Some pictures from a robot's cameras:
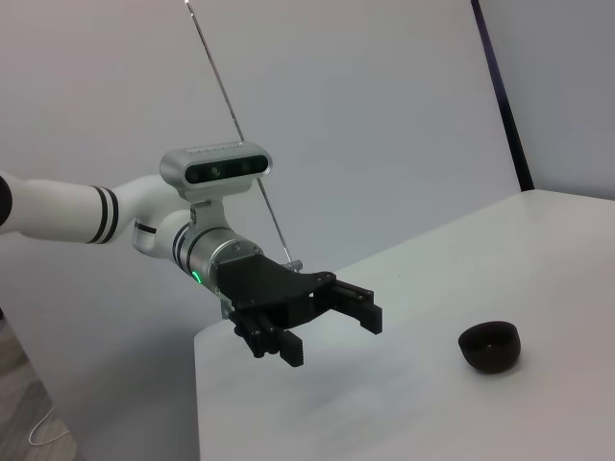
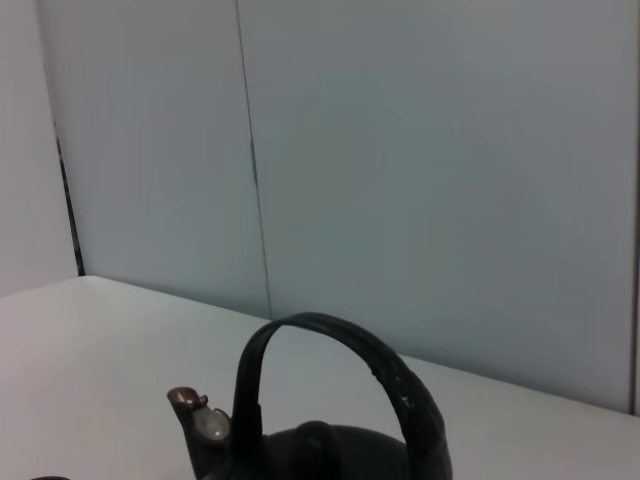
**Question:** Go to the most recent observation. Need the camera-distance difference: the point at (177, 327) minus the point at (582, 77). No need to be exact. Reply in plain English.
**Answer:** Relative to the camera, the point at (177, 327) is deeper than the point at (582, 77) by 11 inches.

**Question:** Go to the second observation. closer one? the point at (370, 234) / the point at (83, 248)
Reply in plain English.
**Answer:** Comparing the point at (370, 234) with the point at (83, 248), the nearer to the camera is the point at (370, 234).

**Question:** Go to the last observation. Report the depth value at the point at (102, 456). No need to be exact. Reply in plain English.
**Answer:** The distance from the camera to the point at (102, 456) is 18 inches.

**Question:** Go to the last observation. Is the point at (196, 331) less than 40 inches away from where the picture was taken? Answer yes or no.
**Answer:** Yes.

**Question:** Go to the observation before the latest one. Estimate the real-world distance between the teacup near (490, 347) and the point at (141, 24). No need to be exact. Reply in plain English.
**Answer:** In the real scene, the teacup near (490, 347) and the point at (141, 24) are separated by 24 inches, point to point.

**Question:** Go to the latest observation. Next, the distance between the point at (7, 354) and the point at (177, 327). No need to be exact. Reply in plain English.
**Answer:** The real-world distance between the point at (7, 354) and the point at (177, 327) is approximately 7 inches.

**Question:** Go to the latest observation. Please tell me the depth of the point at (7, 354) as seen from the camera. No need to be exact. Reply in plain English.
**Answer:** From the lens, the point at (7, 354) is about 27 inches away.

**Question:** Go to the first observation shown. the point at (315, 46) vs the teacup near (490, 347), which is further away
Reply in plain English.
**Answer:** Between the point at (315, 46) and the teacup near (490, 347), the object deeper in the scene is the point at (315, 46).

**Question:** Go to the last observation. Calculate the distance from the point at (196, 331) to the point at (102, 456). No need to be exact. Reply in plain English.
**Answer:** The 3D distance between the point at (196, 331) and the point at (102, 456) comes to 10 inches.

